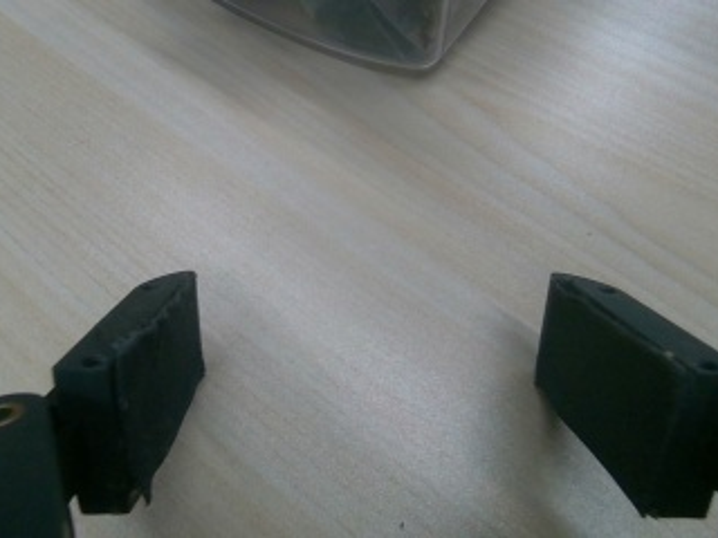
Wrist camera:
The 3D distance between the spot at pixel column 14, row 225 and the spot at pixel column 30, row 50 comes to 65mm.
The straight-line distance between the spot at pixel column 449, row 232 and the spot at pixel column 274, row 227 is 43mm.
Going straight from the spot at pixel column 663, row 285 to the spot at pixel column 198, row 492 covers 113mm.
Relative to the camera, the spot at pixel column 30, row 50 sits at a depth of 144mm.
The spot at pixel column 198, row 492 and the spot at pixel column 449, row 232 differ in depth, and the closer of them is the spot at pixel column 198, row 492.
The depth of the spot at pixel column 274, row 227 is 120mm.
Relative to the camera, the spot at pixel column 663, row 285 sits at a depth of 119mm.
